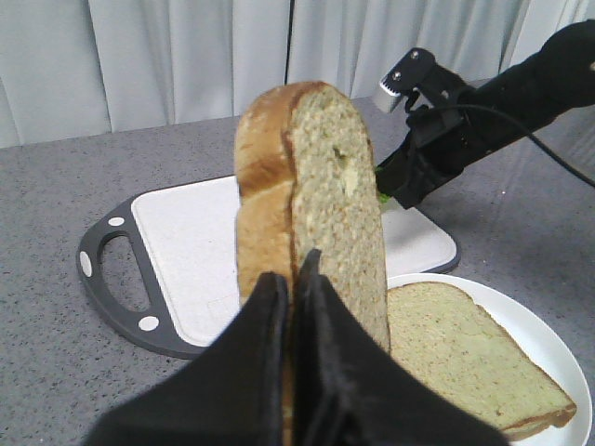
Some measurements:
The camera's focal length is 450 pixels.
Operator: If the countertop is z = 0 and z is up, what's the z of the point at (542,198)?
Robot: Its height is 0.000 m.
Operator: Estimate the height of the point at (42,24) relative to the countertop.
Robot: Its height is 0.152 m.
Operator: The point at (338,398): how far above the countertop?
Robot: Its height is 0.245 m.
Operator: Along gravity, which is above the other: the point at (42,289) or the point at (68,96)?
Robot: The point at (68,96) is higher.
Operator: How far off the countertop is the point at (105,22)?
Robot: Its height is 0.153 m.
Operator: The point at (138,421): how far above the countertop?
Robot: It's 0.253 m up.
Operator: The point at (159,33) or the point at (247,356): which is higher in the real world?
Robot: It's the point at (247,356).
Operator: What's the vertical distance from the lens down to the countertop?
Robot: It's 0.305 m up.
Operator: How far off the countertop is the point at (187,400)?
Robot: Its height is 0.248 m.
